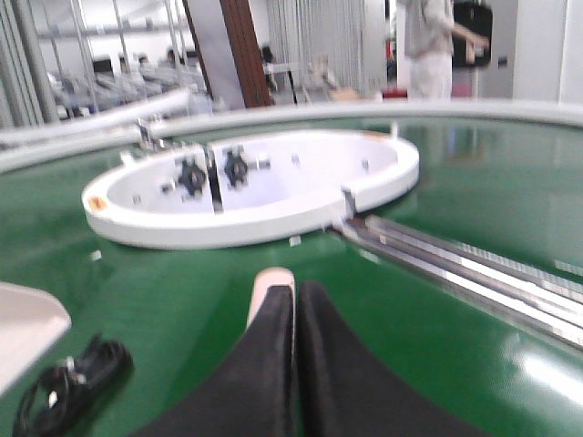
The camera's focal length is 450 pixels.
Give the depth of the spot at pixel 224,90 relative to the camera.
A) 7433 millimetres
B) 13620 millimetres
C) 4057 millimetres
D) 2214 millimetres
D

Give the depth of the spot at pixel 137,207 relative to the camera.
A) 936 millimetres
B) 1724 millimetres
A

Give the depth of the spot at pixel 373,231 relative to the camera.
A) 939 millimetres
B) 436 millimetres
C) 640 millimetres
C

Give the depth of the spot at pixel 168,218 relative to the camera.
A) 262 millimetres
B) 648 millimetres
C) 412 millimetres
B

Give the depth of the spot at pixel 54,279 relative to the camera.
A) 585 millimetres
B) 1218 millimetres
A

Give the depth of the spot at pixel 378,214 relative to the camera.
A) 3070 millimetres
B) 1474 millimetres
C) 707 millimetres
C

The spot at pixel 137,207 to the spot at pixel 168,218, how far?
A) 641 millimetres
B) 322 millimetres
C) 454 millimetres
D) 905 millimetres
B

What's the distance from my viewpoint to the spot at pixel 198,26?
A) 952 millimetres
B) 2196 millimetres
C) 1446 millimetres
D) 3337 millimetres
B

